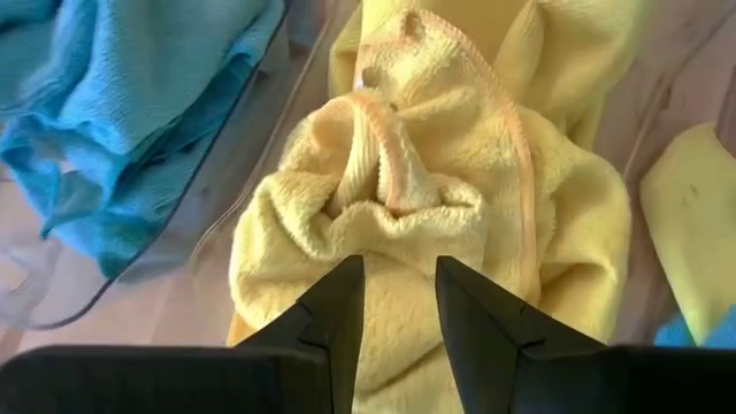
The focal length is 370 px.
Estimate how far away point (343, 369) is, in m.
0.07
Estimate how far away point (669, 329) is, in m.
0.24
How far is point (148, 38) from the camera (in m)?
0.17
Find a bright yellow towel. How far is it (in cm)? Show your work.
Pixel: (688, 183)
Edge pixels: (687, 130), (687, 327)
Size in pixels = 327 - 130 = 197 px
Actual size ≈ 12.8 cm
Depth = focal length · actual size / size in pixels = 370 · 12.8 / 197 = 24.0 cm
